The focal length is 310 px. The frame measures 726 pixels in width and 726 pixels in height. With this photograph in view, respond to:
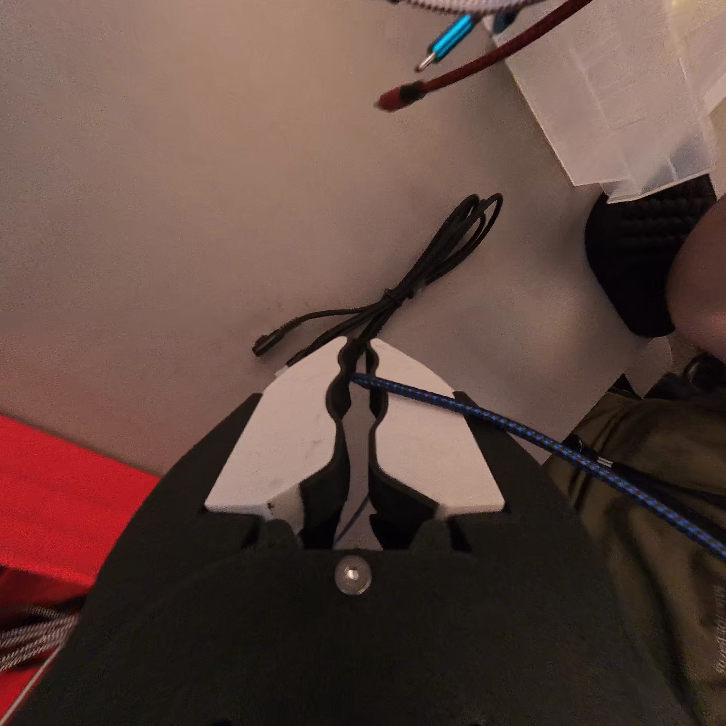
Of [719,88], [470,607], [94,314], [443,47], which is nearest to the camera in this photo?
[470,607]

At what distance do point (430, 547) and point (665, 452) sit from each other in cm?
45.6

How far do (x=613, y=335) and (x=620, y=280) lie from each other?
6.9cm

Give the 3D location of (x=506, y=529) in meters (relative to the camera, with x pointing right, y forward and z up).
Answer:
(0.028, 0.060, -0.033)

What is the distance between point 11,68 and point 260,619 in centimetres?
28.4

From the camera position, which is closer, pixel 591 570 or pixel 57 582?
pixel 591 570

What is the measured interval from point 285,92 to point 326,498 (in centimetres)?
24.4

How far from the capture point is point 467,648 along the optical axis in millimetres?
42

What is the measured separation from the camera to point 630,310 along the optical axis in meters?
0.314

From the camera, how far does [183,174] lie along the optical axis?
0.636 feet

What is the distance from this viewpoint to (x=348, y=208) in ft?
0.742

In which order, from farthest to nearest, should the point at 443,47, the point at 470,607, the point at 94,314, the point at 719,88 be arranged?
the point at 719,88
the point at 94,314
the point at 443,47
the point at 470,607

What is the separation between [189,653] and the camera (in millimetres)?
42

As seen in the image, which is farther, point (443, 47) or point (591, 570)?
point (443, 47)

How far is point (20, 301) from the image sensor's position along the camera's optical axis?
190 mm

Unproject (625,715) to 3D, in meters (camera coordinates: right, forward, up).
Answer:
(0.032, 0.037, -0.043)

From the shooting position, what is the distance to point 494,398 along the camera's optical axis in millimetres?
315

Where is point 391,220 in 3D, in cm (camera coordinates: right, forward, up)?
(2.3, 23.7, 11.1)

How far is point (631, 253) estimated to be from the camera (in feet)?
0.931

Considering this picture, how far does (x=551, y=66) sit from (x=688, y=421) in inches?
16.30

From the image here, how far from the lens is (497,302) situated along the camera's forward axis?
28.3 cm

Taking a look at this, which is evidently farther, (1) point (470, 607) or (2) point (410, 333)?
(2) point (410, 333)

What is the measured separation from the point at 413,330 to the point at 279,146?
0.166m
